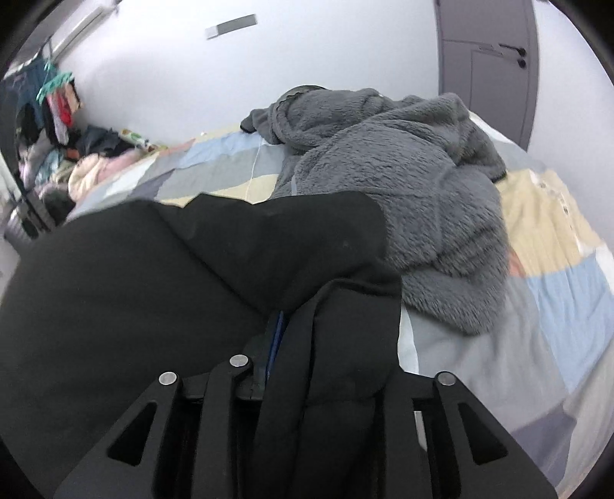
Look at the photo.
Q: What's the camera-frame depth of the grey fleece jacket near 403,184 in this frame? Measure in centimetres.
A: approx. 19.4 centimetres
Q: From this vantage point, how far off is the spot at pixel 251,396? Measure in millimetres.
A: approx. 63 millimetres
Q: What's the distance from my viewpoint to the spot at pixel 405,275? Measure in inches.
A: approx. 7.5 inches
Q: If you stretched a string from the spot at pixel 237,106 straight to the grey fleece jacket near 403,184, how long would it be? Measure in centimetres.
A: approx. 159.6 centimetres
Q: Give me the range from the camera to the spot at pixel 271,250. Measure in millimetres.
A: approx. 103 millimetres
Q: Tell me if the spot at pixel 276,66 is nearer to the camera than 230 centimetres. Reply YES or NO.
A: YES
